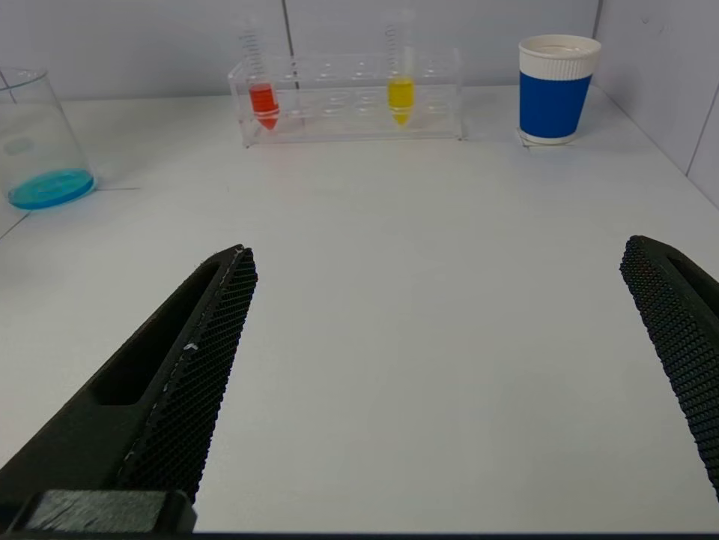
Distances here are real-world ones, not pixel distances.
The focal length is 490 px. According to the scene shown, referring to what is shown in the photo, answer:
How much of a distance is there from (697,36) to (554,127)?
0.447 ft

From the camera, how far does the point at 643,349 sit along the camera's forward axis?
266mm

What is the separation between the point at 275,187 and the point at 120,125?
11.30 inches

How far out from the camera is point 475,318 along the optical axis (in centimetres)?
30.1

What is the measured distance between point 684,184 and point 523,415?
30.3 cm

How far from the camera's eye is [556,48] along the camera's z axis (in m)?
0.474

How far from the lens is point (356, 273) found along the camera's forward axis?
347 mm

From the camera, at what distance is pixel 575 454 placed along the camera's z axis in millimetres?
221

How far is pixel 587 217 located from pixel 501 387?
0.630ft

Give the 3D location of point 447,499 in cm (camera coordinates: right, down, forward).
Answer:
(3.9, 10.2, 21.2)

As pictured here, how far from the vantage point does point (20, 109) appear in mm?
419

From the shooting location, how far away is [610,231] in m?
0.362

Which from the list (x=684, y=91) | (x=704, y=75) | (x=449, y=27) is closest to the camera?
(x=704, y=75)

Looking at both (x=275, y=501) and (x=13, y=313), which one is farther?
(x=13, y=313)

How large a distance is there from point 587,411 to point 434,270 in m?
0.141

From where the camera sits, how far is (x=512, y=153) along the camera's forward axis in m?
0.478

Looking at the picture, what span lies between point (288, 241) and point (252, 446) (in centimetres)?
17.8

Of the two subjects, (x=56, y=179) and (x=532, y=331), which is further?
(x=56, y=179)

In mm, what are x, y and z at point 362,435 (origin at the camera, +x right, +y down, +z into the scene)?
(2, 82, 243)

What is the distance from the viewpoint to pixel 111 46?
672 mm

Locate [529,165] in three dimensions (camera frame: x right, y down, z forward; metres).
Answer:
(0.163, -0.100, 0.458)

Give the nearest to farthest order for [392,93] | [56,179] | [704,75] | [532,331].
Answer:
[532,331]
[704,75]
[56,179]
[392,93]

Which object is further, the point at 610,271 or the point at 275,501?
the point at 610,271
